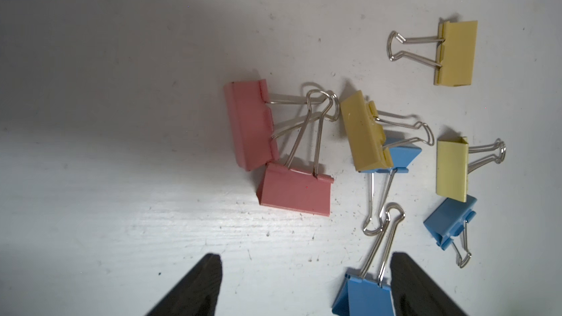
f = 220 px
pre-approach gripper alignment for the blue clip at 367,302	right: 5.1 centimetres, then down: 11.2 centimetres
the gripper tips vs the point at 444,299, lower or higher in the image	higher
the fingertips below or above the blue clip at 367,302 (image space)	above
